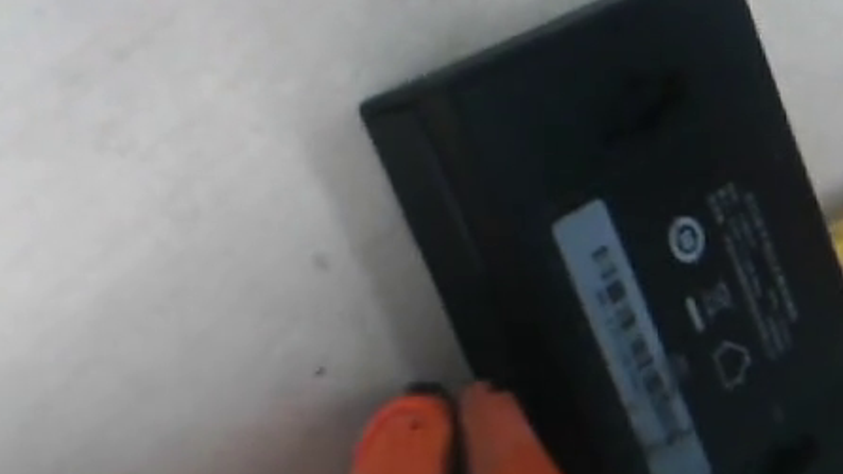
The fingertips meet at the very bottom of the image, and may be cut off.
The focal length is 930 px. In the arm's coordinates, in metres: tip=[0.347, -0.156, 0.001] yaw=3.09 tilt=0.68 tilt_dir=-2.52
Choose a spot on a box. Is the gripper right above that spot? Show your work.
Box: at (641, 227)
Going straight down, the gripper lands at: (415, 435)
Offset right in the picture ≈ 0.019 m
Offset up in the picture ≈ 0.029 m
Picture right, in the arm's axes = (cos(yaw), sin(yaw)) = (cos(3.09), sin(3.09)) = (-0.999, 0.052)
Picture up, in the arm's axes = (-sin(yaw), cos(yaw)) = (-0.052, -0.999)
Move = offset right × picture right + offset up × picture up = 0.019 × (-0.999, 0.052) + 0.029 × (-0.052, -0.999) = (-0.020, -0.028) m
Goal = tip + move = (0.347, -0.156) + (-0.020, -0.028) = (0.327, -0.184) m
Distance to move = √((-0.020)² + (-0.028)²) = 0.034 m
Lined up (within 0.02 m)? 0.034 ≥ 0.02, so no
